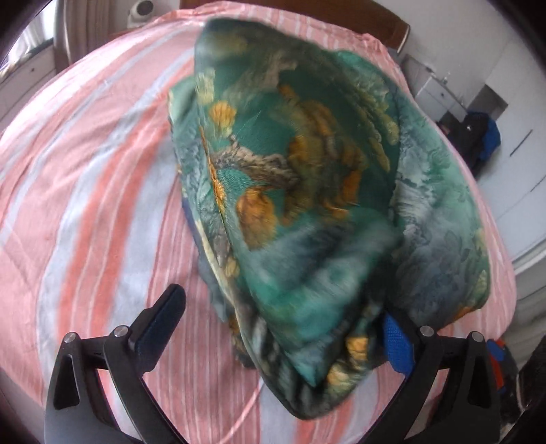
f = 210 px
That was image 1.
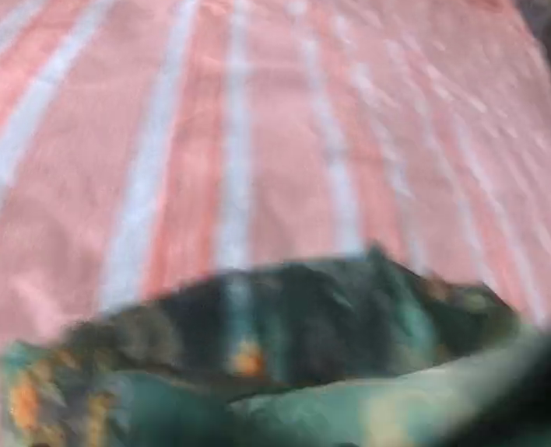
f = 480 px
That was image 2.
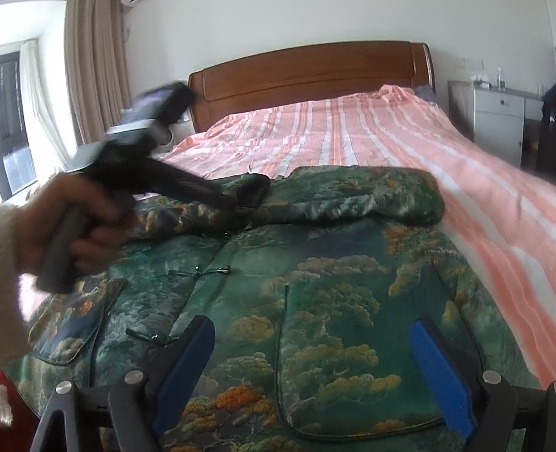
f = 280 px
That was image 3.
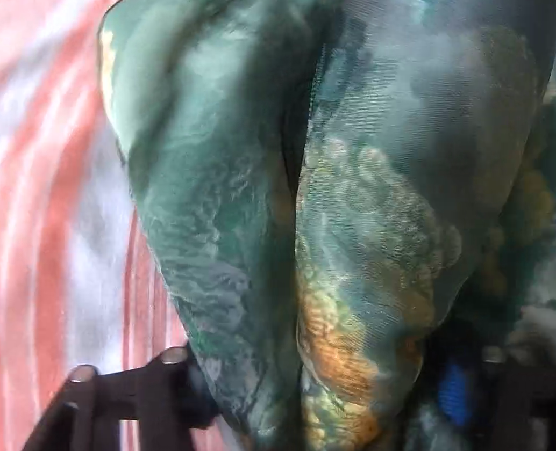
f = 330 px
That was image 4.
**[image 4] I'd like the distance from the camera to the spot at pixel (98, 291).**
12.7 cm.

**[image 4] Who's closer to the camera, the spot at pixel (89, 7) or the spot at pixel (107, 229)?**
The spot at pixel (107, 229).

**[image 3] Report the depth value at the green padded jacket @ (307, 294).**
22.6 cm.

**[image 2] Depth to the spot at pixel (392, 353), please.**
32.7 cm.

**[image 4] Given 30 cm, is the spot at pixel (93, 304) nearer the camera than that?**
Yes.

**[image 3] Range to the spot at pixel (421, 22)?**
150.5 cm.

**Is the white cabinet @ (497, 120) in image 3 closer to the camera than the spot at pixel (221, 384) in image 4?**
No.

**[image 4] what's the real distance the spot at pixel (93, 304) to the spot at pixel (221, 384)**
8.1 cm.

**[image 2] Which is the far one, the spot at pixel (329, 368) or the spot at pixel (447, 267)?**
The spot at pixel (447, 267).

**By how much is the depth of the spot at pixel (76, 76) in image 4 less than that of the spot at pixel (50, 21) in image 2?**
35.2 cm.

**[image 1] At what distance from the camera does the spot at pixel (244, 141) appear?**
7.7 cm.

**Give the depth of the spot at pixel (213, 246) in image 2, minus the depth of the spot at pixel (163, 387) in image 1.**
26.4 cm.

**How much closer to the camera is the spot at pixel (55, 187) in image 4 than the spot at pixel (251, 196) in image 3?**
27.3 cm.

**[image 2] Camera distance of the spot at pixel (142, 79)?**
47.5 cm.

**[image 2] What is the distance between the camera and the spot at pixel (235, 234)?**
37.4 cm.

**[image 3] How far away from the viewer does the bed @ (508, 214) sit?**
32.8 cm.

